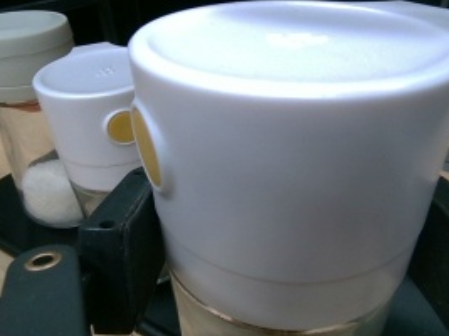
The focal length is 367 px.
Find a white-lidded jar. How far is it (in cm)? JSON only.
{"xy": [288, 168], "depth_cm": 4.3}
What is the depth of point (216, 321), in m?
0.07
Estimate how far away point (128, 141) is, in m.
0.15
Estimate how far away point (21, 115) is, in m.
0.21
